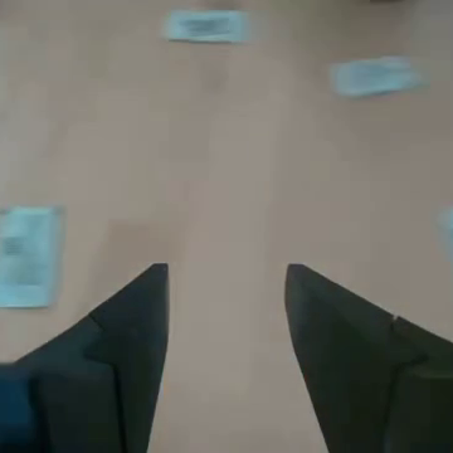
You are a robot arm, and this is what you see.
### How far forward is the pale green packet at pixel (25, 274), measured from the fingertips along where the gripper points? Answer in cm.
10.1 centimeters

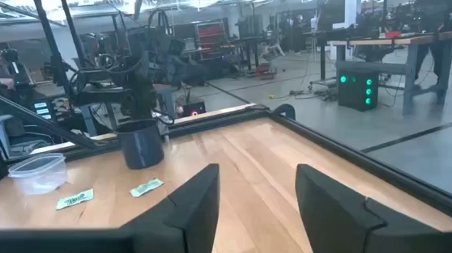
### How far forward is the pale green packet at pixel (155, 183), measured from the fingertips along where the gripper points? Answer in cm.
35.4 centimeters

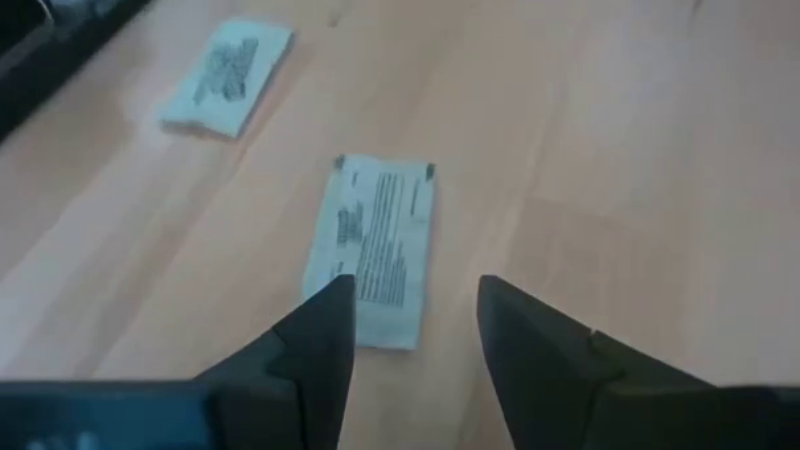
### How far forward is the pale green packet at pixel (213, 102), measured from the fingertips along where the gripper points? Answer in cm.
7.2 centimeters

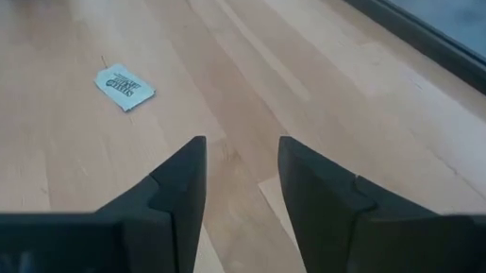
### How far forward is the pale green packet, measured from the fingertips along where the gripper points? Answer in cm.
18.6 centimeters

